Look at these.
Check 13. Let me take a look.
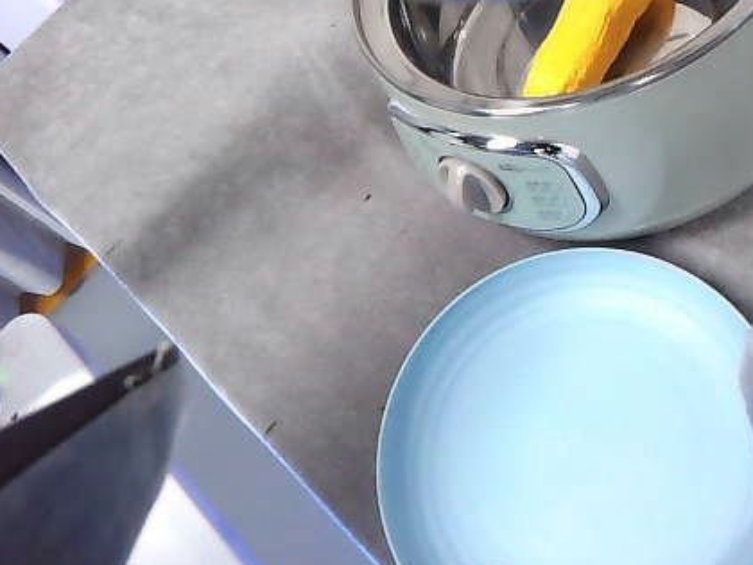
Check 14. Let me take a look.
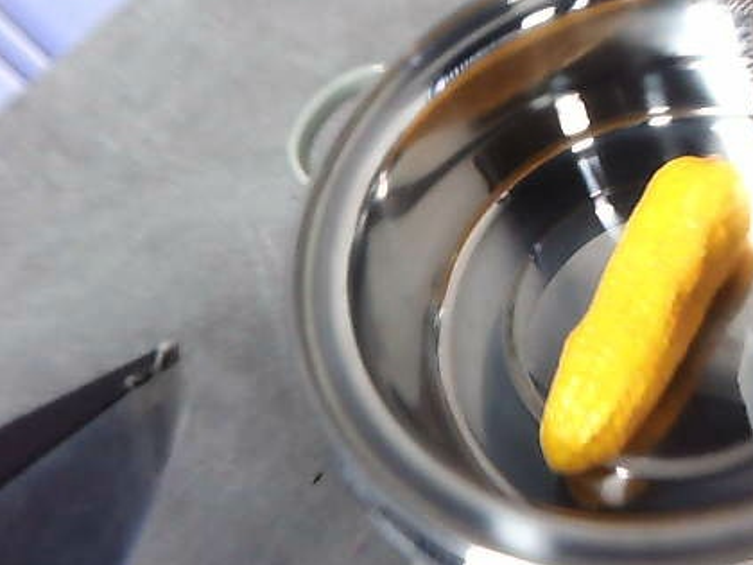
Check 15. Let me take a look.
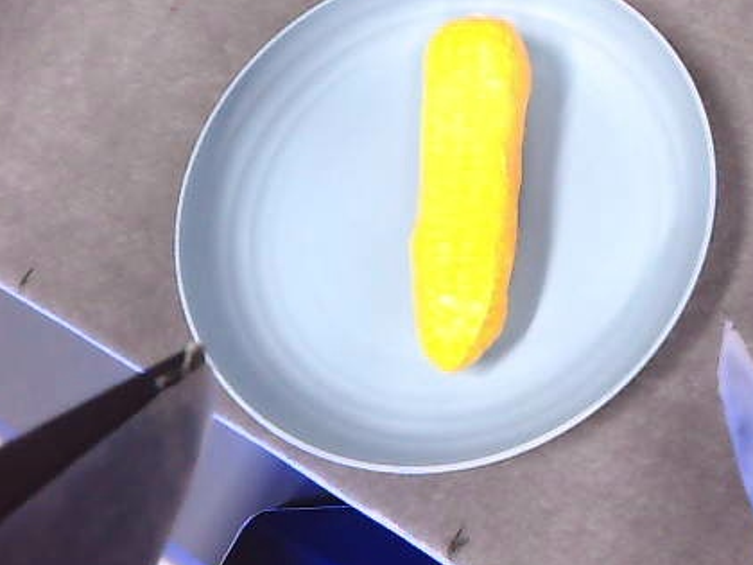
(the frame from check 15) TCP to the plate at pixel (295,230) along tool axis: 7.1 inches.
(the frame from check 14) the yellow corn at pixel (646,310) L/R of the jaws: Right.
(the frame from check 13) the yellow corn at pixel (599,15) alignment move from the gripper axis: Right by 2.7 inches and up by 0.6 inches.
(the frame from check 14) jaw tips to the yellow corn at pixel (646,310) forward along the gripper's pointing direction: 5.3 inches.
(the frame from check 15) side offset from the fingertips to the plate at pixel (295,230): Left by 2.7 inches.
